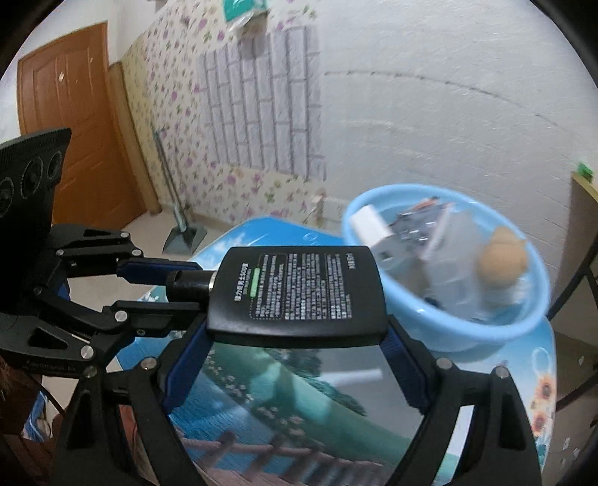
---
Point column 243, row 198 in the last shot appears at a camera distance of 113.4 centimeters.
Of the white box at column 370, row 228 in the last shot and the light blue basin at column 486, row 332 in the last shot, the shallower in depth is the light blue basin.
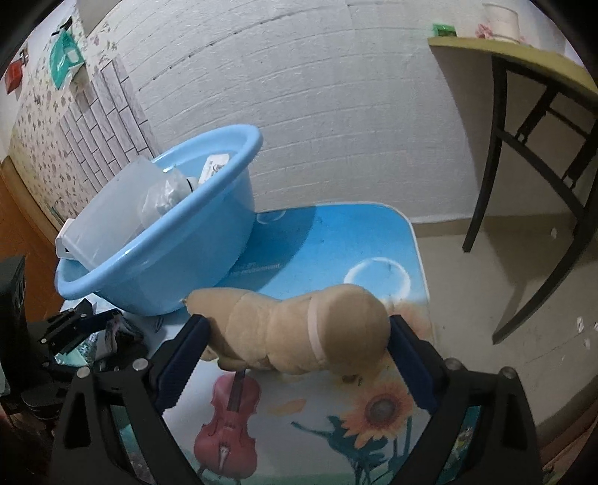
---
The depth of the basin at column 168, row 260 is 13.2 centimeters.
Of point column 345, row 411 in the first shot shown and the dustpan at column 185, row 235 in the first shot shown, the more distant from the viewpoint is the dustpan at column 185, row 235 in the first shot shown.
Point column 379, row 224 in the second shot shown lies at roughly 19.6 centimeters from the camera.
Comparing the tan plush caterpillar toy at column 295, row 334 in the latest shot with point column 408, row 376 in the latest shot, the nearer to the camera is point column 408, row 376 in the latest shot.
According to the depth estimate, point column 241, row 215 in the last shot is 18.2 centimeters from the camera.
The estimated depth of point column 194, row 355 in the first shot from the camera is 7.9 centimeters.
